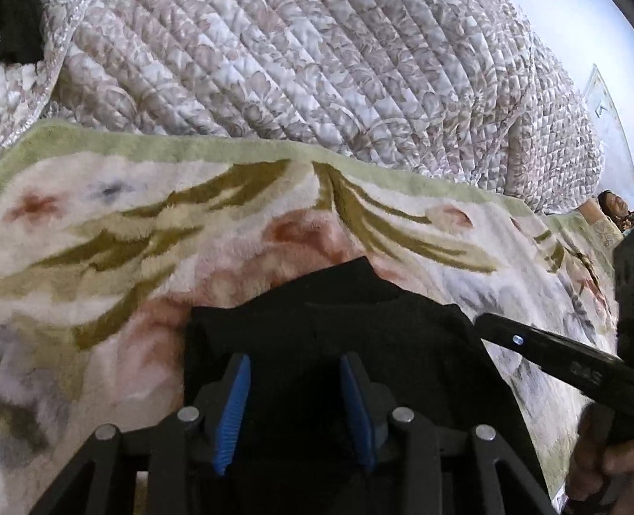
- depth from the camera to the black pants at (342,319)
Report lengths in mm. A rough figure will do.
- I'd estimate 143 mm.
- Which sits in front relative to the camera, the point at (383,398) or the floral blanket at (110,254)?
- Pretty sure it's the point at (383,398).
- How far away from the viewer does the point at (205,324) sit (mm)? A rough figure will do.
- 134 mm.
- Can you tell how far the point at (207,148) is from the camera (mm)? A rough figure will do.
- Depth: 305 mm.
